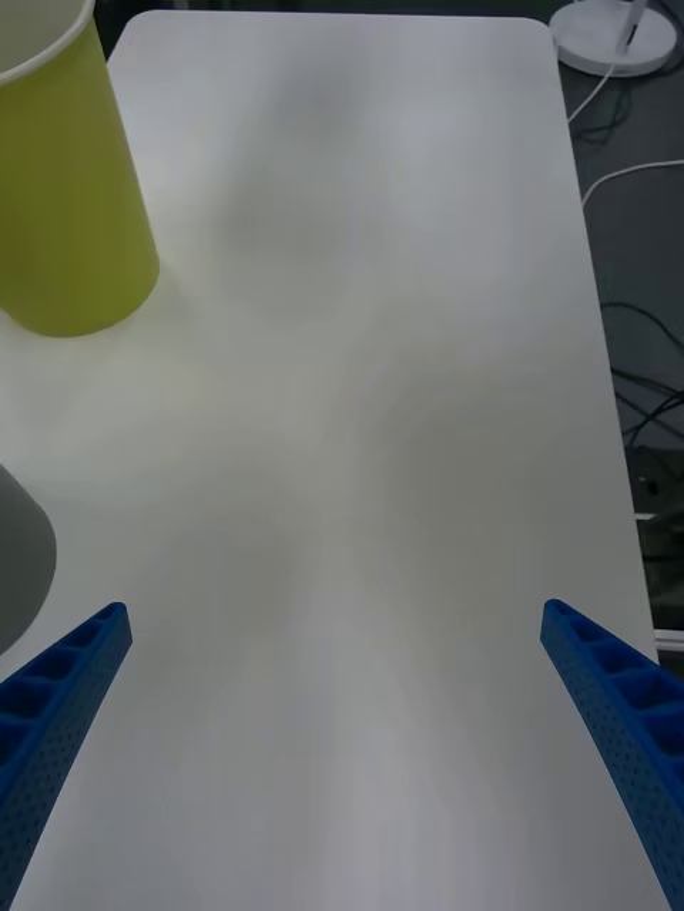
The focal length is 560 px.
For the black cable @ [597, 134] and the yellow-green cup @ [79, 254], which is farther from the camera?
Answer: The black cable
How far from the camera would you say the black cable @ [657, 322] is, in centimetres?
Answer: 150.0 centimeters
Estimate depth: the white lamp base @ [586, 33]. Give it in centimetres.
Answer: 209.8 centimeters
